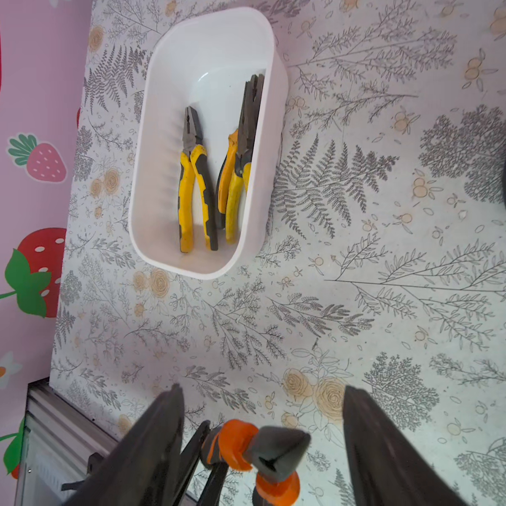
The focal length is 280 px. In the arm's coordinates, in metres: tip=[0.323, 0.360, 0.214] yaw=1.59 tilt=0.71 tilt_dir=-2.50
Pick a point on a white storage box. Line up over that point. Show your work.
White storage box: pixel (219, 48)
Spot straight below the gripper: (354, 323)
Gap right in the picture ≈ -0.140 m
Gap up in the picture ≈ 0.291 m
Picture right, in the arm's axes = (cos(yaw), sin(yaw)) = (cos(1.59), sin(1.59)) = (-0.019, 1.000)
Picture up, in the arm's axes = (-sin(yaw), cos(yaw)) = (-1.000, -0.019)
Move = gap right · picture right + gap up · picture up = -0.140 · (-0.019, 1.000) + 0.291 · (-1.000, -0.019) = (-0.288, -0.146) m
New position = tip + move = (0.323, 0.360) + (-0.288, -0.146) = (0.035, 0.214) m
Distance to move = √((-0.288)² + (-0.146)²) = 0.323 m
Lined up before the move (within 0.02 m)? 0.323 ≥ 0.02, so no
